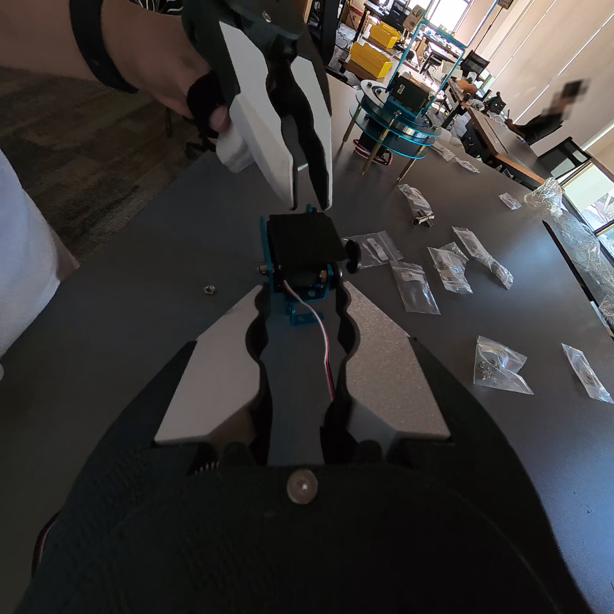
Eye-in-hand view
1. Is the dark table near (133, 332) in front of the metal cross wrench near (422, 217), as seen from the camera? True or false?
true
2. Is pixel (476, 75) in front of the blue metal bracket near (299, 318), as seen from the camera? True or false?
false
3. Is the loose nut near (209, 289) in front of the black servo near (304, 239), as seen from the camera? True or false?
false
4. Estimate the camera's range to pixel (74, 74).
20.4 cm
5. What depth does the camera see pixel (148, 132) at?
177.9 cm
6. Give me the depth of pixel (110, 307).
14.9 cm
